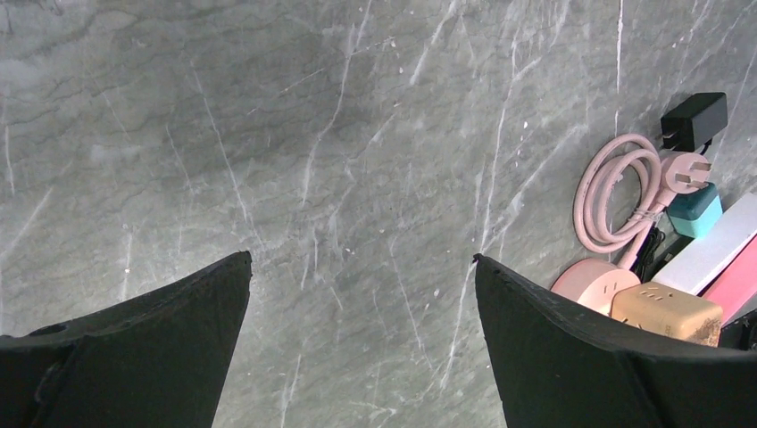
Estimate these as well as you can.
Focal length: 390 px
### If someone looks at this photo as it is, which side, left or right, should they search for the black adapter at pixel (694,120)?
right

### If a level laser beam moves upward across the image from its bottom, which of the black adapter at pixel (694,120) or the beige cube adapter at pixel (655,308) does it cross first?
the beige cube adapter

